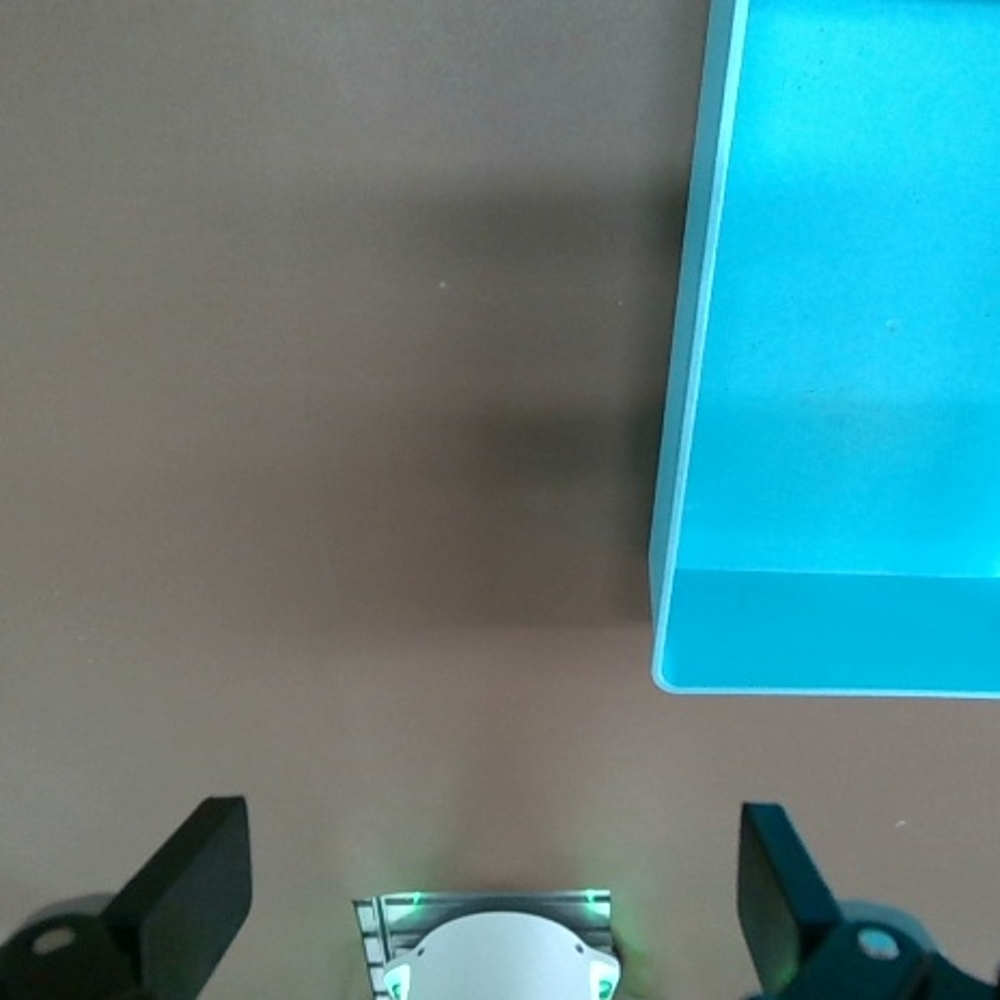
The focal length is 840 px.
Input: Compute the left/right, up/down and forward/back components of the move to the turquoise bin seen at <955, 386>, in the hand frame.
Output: right: 8.9 inches, up: 3.9 inches, forward: 11.3 inches
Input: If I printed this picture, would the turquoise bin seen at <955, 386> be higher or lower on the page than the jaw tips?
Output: higher
